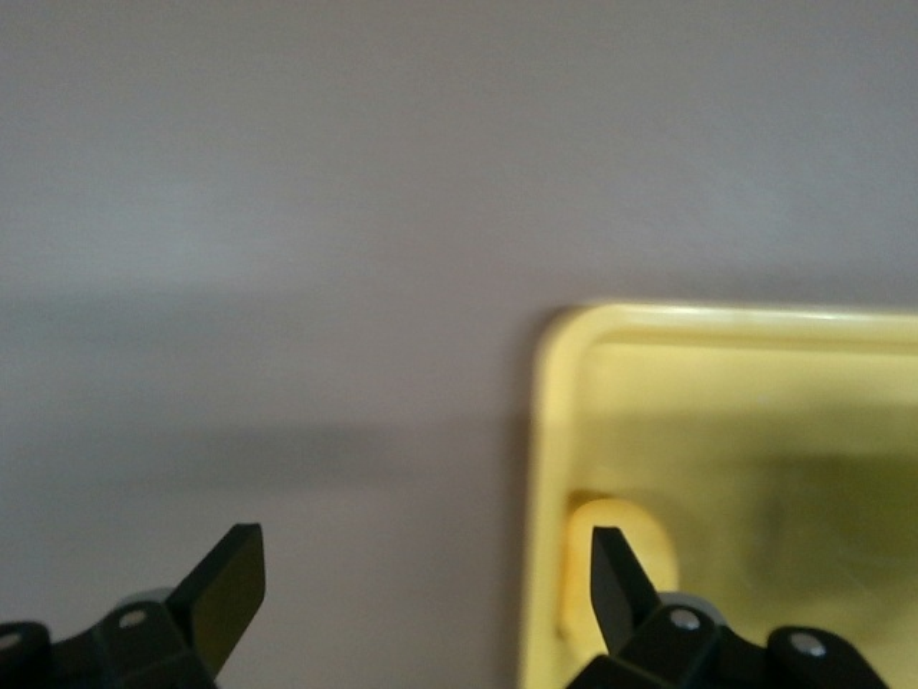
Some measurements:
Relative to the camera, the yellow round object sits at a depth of 28.7 centimetres.
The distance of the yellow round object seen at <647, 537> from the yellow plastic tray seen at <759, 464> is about 8.6 centimetres.
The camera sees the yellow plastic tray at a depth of 31.7 centimetres.
